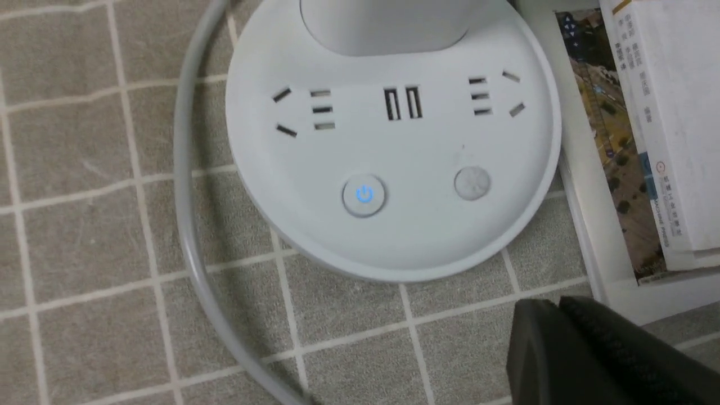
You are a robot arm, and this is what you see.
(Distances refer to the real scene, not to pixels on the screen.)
As the crow flies, the point at (526, 317) to the point at (543, 117) is 12.2 centimeters.
The point at (258, 295) lies at roughly 20.3 centimeters from the camera.
In this image, the depth of the point at (373, 226) is roughly 18.7 centimeters.
The distance from the point at (46, 212) to the point at (308, 126) is 10.7 centimeters.
The range from the camera to the point at (543, 117) is 20.6 centimeters.
